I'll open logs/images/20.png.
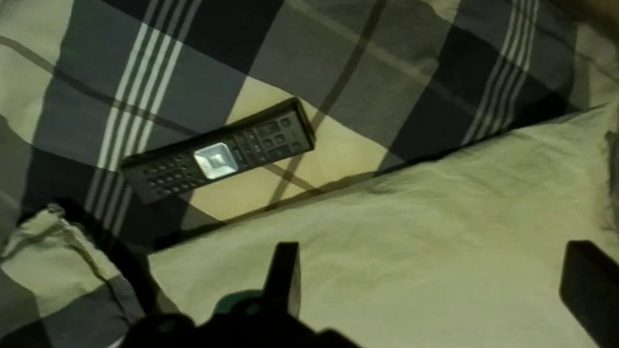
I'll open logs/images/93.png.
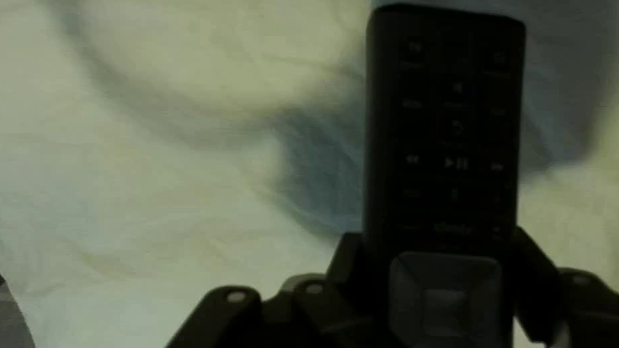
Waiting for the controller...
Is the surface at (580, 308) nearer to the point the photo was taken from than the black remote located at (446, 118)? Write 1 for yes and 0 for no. 1
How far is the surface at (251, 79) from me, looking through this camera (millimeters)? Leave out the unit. 233
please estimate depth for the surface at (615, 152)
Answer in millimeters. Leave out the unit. 241
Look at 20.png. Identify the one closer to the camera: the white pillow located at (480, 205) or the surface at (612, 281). surface at (612, 281)
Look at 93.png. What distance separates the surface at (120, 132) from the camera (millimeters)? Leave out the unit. 256
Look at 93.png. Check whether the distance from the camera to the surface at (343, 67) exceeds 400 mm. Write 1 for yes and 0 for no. 0
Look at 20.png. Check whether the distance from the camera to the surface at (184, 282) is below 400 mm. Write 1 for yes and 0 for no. 0
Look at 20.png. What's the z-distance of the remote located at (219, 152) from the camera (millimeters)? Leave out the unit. 479
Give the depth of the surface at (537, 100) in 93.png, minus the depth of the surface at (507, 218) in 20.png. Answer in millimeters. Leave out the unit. -232
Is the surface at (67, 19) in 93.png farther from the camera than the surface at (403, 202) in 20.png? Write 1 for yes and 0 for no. 0
